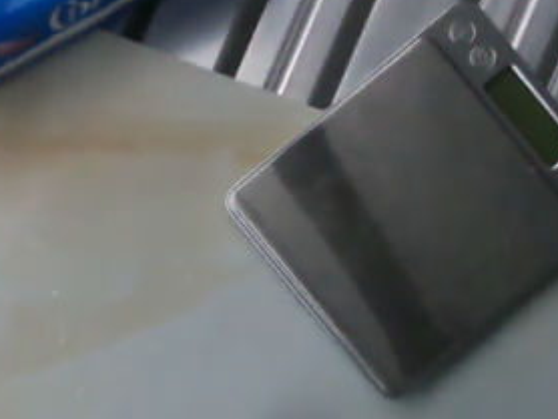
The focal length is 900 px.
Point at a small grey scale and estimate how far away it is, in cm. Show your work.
Pixel: (418, 213)
Endpoints: (308, 306), (553, 102)
Size in pixels = sqrt((553 - 308)^2 + (306 - 102)^2) = 319 px
Actual size ≈ 12.4 cm
Depth = focal length * actual size / size in pixels = 900 * 12.4 / 319 = 35.0 cm
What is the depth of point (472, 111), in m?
0.35
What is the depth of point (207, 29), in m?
0.36
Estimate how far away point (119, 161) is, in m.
0.36
